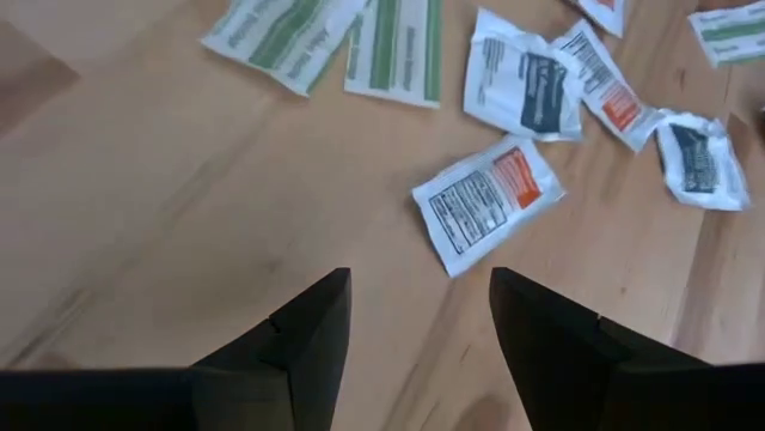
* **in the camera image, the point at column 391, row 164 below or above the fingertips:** above
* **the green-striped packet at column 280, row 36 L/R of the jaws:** left
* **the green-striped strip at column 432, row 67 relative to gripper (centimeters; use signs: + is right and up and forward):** +0.5, +5.6, +5.9
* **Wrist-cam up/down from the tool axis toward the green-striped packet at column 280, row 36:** up
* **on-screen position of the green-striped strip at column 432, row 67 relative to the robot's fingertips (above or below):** above
